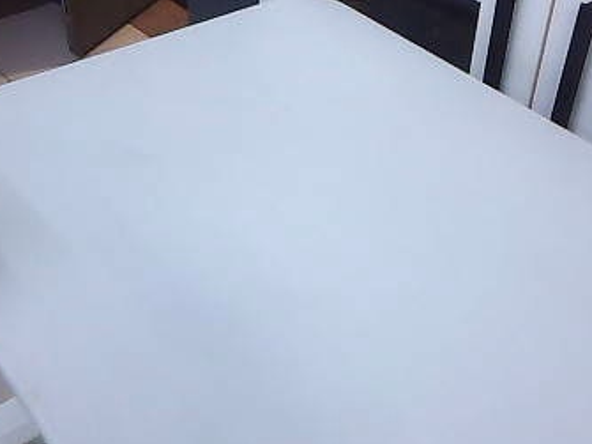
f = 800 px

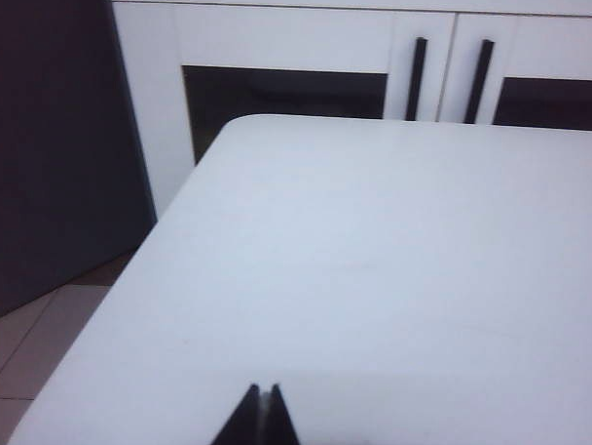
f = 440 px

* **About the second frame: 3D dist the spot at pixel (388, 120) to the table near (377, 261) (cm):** 28.1
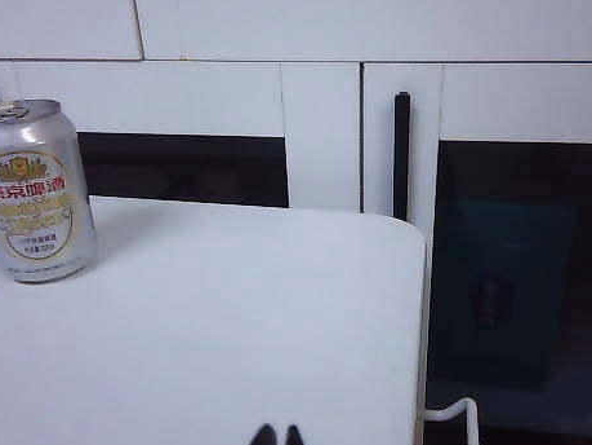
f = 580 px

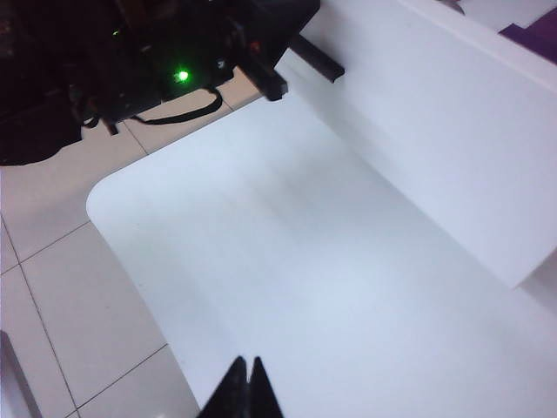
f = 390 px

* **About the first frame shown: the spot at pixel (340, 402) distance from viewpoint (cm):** 43.8
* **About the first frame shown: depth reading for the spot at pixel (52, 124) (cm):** 62.8
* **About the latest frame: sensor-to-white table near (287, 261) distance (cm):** 50.1
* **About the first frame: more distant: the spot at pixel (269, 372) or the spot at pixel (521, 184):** spot at pixel (521, 184)
